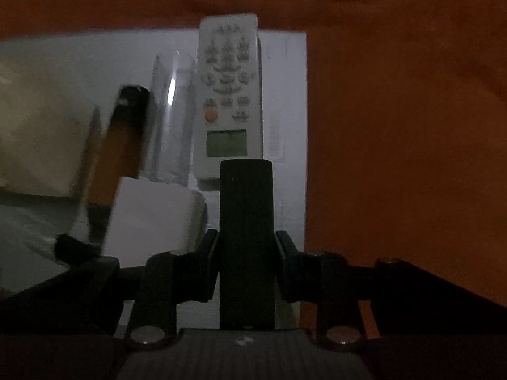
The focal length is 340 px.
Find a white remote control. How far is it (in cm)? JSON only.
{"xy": [229, 116], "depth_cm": 24.6}
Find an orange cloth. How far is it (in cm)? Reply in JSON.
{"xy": [457, 61], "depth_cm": 30.1}
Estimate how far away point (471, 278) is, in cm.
24.3
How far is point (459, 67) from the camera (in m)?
0.299
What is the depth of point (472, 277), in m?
0.243
